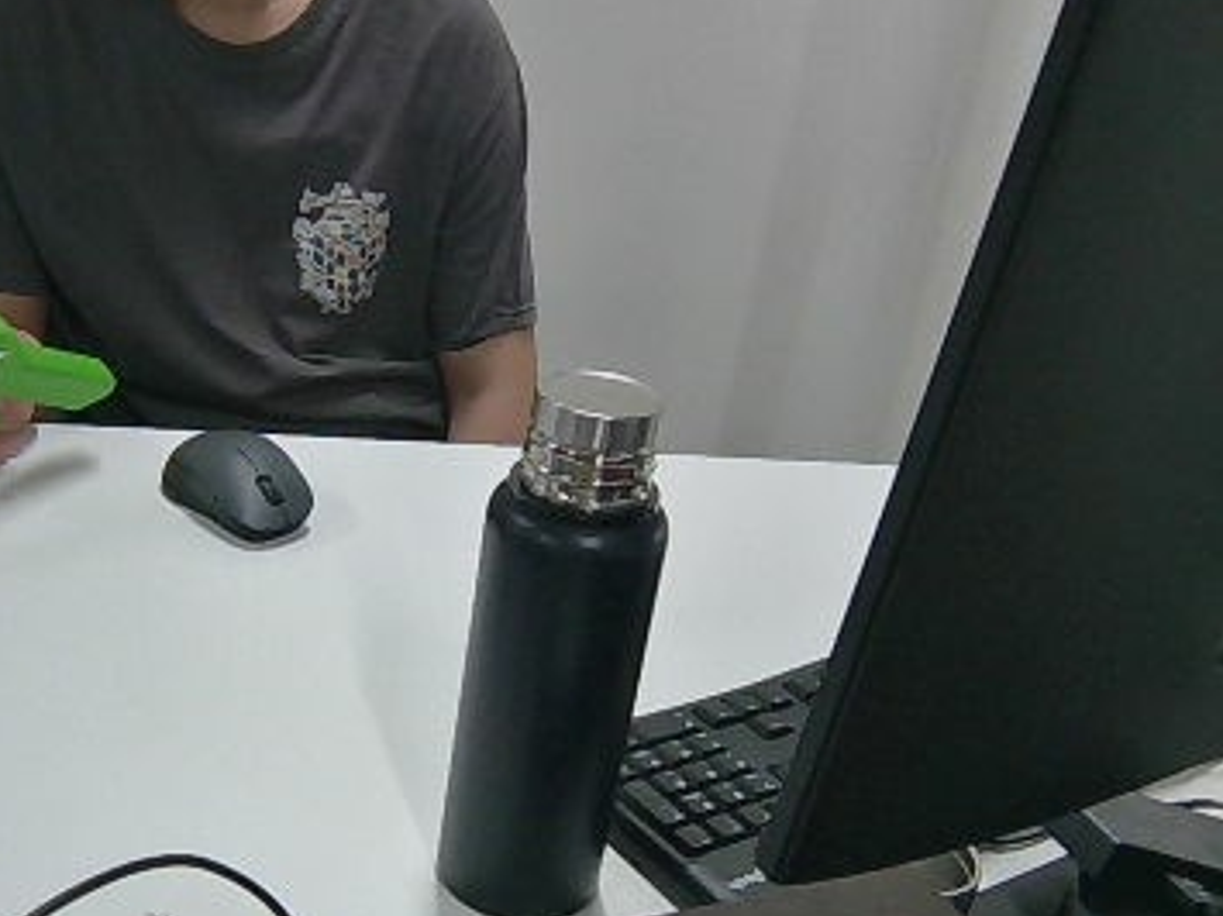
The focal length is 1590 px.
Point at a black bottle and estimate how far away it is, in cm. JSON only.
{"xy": [570, 528], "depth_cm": 58.3}
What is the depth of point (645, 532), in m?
0.593
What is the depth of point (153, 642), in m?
0.811
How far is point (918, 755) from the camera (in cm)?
48.0
